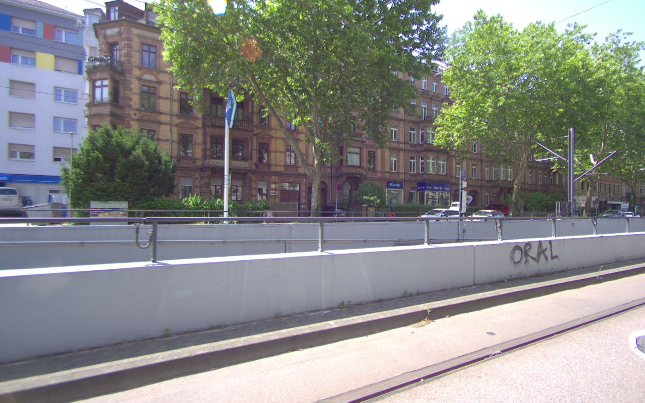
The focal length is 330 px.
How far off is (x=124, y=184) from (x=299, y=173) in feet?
55.1

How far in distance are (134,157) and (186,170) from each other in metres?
6.96

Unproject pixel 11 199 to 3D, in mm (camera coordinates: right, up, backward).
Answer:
(-35813, 429, -37762)

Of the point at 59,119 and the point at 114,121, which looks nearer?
the point at 114,121

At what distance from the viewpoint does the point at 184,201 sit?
23671 mm

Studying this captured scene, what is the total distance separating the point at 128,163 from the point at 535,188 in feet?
177

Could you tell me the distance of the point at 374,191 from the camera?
33.3m

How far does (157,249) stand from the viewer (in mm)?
10405

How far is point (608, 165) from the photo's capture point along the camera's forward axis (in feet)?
161

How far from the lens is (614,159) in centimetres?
4527

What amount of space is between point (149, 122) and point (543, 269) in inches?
1159

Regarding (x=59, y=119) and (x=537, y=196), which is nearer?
(x=59, y=119)

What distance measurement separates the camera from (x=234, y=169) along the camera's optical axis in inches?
1213

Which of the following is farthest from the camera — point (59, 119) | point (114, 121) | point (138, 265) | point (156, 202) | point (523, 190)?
point (523, 190)

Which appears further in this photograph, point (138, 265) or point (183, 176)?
point (183, 176)

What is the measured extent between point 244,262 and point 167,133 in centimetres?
2126

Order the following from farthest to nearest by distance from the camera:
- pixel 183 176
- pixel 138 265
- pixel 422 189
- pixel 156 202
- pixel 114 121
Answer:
1. pixel 422 189
2. pixel 183 176
3. pixel 114 121
4. pixel 156 202
5. pixel 138 265

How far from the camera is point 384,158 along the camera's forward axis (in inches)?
1611

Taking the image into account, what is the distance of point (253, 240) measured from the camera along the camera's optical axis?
472 inches

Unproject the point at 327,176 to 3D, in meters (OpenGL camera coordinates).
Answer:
(0.28, 2.91, -36.71)

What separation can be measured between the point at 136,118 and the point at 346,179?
69.7 feet

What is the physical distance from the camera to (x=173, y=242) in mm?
10635

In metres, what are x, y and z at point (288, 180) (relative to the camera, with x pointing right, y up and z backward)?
(-3.82, 2.37, -34.39)
